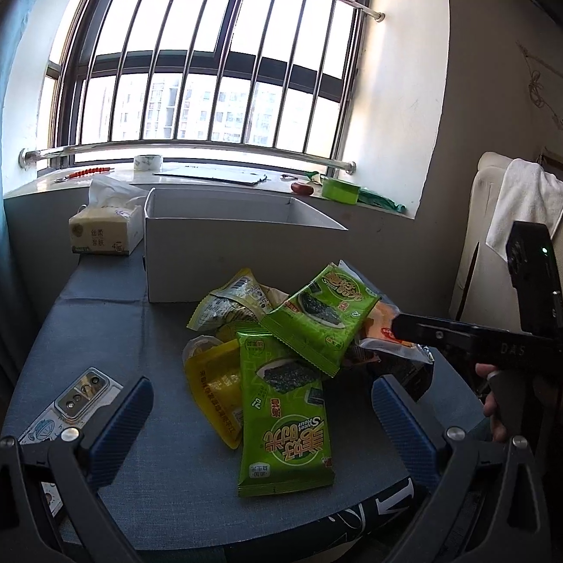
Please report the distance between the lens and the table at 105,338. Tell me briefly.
27.1 cm from the camera.
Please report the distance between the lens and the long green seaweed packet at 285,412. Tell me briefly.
19.7 cm from the camera.
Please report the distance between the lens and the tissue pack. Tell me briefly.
41.5 cm from the camera.
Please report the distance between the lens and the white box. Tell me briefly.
34.4 cm from the camera.
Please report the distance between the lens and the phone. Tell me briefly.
17.9 cm from the camera.
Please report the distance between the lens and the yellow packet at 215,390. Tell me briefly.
20.7 cm from the camera.
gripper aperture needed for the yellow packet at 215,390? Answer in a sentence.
I'd put it at 4.0 cm.
